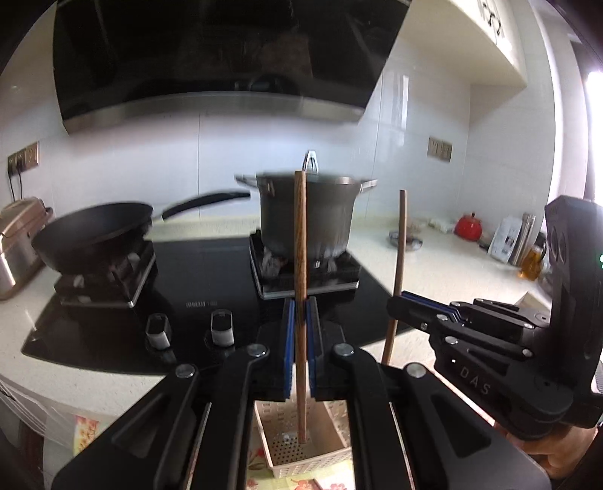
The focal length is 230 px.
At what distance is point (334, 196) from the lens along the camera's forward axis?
37.9 cm

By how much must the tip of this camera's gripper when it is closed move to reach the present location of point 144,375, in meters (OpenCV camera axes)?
(-0.218, 0.144, 0.105)

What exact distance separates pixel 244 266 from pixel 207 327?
20.3 centimetres

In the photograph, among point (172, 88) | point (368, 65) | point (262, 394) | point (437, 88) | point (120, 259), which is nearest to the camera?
point (262, 394)

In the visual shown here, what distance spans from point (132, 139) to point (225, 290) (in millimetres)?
544

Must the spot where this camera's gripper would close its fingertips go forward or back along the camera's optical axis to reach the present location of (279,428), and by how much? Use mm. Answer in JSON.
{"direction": "forward", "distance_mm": 67}

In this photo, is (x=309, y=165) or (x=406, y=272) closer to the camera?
(x=309, y=165)

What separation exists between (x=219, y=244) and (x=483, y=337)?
61.2 centimetres

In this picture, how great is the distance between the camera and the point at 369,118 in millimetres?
706

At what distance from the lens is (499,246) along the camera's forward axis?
0.697 m

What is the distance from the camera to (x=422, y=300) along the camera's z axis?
15.4cm

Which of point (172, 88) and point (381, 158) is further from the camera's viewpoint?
point (381, 158)

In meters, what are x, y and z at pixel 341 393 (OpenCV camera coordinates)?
(0.014, 0.050, 0.069)

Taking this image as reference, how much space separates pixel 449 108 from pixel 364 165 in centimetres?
58.0

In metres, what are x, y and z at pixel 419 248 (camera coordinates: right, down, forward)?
(0.410, 0.000, 0.728)

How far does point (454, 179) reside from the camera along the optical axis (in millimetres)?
943

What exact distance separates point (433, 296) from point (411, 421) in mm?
512

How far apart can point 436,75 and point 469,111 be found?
0.974 feet

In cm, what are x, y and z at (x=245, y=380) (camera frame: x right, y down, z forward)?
(-1.8, 4.3, 6.6)

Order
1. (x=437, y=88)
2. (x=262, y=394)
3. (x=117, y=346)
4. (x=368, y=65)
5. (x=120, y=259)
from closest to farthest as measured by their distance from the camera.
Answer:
(x=262, y=394)
(x=117, y=346)
(x=120, y=259)
(x=368, y=65)
(x=437, y=88)

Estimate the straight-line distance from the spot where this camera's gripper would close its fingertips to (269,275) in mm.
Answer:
288

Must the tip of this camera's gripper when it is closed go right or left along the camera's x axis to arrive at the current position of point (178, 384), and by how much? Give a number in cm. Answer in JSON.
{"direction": "left", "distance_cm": 4.0}

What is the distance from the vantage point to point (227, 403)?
55mm

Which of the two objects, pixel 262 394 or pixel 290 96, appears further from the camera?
pixel 290 96

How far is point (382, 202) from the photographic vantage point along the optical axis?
34.37 inches

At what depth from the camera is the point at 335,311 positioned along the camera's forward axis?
411 millimetres

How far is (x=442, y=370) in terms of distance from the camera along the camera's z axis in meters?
0.088
